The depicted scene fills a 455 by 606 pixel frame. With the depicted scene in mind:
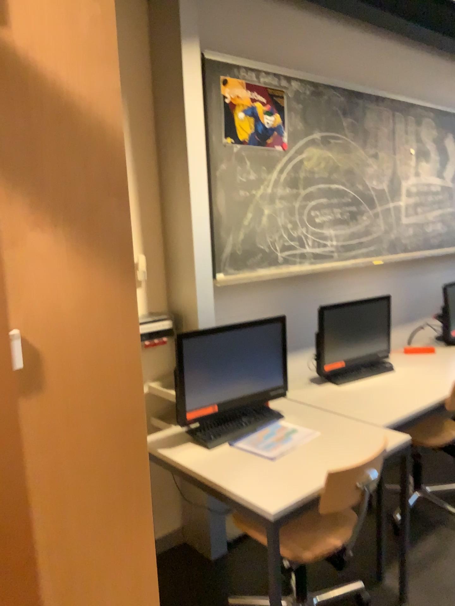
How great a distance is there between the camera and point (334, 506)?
1.79m

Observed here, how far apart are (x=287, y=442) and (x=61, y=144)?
1.40m

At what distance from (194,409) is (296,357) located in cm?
119

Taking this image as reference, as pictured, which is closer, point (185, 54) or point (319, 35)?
point (185, 54)

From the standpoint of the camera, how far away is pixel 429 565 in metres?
2.33

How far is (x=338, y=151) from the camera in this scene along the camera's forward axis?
9.64 feet

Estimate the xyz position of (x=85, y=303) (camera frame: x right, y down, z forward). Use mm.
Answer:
(-316, 15, 1138)

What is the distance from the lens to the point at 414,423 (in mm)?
2734

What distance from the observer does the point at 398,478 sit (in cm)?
257

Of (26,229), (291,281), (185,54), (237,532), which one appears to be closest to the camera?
(26,229)

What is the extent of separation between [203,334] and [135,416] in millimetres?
912

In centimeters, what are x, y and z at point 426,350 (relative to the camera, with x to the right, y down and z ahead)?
(128, 35, 326)

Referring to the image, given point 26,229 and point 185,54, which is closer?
point 26,229

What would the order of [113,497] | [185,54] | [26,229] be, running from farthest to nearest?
[185,54], [113,497], [26,229]

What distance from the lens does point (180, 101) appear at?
2264 mm

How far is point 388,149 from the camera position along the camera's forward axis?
326 centimetres

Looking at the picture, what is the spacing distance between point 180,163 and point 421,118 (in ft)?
6.79

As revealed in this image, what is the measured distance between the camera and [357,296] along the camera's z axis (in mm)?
3514

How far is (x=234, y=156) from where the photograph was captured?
2.44 m

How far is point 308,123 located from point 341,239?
0.70 metres

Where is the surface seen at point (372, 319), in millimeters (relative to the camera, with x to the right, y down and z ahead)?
(841, 134, 2939)

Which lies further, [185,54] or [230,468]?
[185,54]

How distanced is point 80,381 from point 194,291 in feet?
4.13
